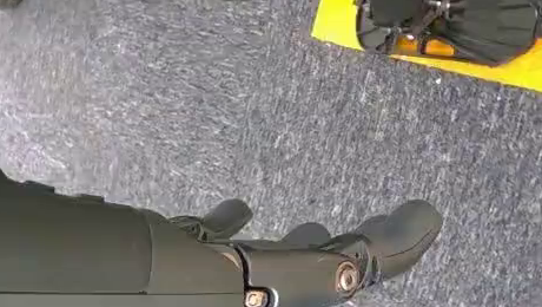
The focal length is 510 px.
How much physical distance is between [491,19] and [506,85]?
0.086 meters

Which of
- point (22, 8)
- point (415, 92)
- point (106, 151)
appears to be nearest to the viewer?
point (415, 92)

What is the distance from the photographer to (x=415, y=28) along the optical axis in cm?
65.9

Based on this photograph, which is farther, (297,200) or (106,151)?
(106,151)

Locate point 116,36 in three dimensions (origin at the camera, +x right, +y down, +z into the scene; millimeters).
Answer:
(-361, -275, 1219)

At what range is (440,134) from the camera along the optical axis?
2.304ft

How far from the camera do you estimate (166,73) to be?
1.092m

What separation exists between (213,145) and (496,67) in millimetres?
539

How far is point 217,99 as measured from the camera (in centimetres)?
99.0

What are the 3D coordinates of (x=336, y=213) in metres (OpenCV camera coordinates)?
(0.105, 0.095, 0.810)

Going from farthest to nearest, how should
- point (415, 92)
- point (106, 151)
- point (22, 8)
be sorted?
point (22, 8) > point (106, 151) > point (415, 92)

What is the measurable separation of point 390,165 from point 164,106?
0.544 m

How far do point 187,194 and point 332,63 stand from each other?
0.416m

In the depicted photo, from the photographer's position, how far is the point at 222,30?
98.8 cm

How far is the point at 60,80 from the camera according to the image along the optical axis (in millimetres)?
1381

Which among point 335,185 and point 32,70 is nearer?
point 335,185

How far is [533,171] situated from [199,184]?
0.617 metres

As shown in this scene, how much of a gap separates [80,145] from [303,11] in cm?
72.8

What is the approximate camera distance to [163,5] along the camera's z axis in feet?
3.636

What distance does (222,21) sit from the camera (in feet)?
3.244

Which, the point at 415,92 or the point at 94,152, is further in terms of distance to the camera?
the point at 94,152

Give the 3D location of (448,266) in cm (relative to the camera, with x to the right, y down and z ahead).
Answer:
(24.6, 15.6, 69.0)

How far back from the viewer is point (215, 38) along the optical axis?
1.001m
